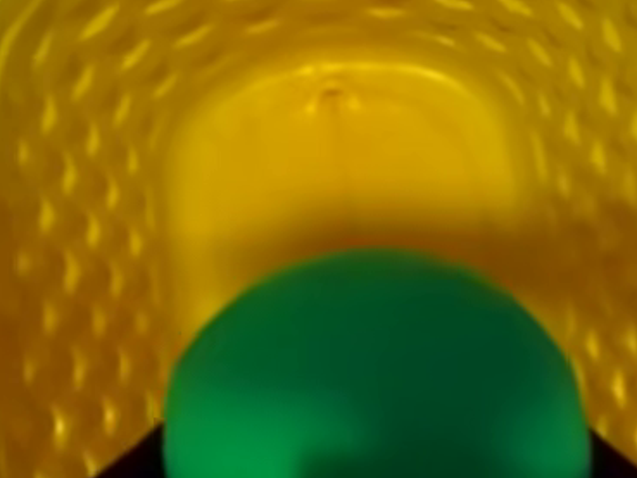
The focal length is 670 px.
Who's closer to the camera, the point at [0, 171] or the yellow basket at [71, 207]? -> point at [0, 171]
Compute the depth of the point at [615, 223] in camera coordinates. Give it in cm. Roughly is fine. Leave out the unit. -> 18
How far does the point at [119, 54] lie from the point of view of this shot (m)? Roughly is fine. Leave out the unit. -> 0.19
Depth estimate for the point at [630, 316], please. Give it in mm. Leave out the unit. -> 172
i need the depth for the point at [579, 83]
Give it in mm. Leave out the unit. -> 187
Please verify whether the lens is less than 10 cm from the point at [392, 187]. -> No.
